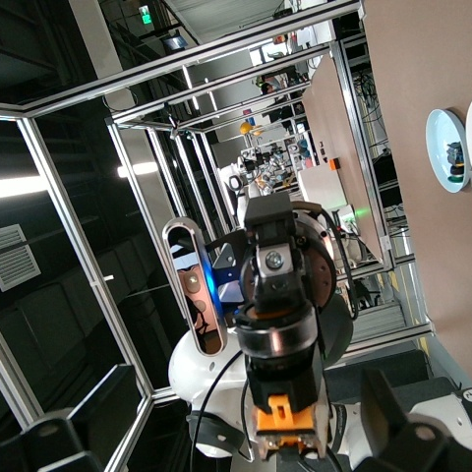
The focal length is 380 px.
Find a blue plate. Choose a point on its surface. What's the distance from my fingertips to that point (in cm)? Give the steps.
Where the fingertips would meet: pixel (251, 376), depth ≈ 16.4 cm
Blue plate: pixel (445, 128), depth ≈ 79.0 cm
Forward = object depth - fingertip depth = 79.0 - 16.4 = 62.6 cm
Right of the fingertips ≈ 36.4 cm
Down from the fingertips ≈ -28.8 cm
Straight-line distance = √(forward² + right² + down²) = √(62.6² + 36.4² + (-28.8)²) = 77.9 cm
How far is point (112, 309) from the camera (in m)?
1.43
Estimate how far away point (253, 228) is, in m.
0.21
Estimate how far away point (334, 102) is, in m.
2.23
